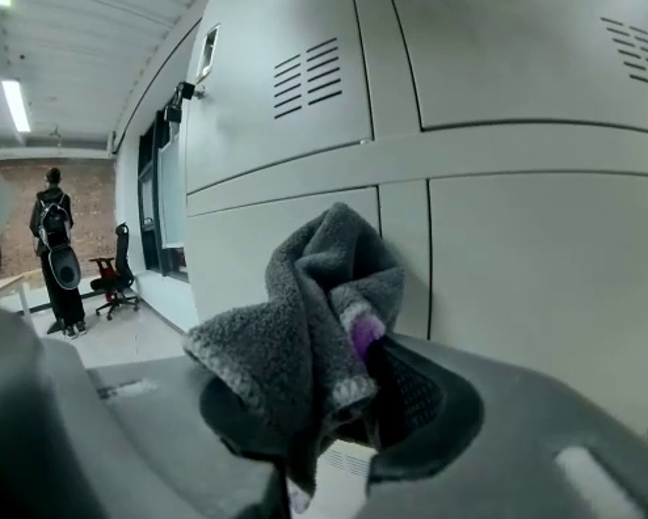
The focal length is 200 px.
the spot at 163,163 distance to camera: 196.4 centimetres
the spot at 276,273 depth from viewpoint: 9.2 centimetres
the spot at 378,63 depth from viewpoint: 8.3 centimetres
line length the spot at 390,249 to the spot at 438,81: 10.1 centimetres
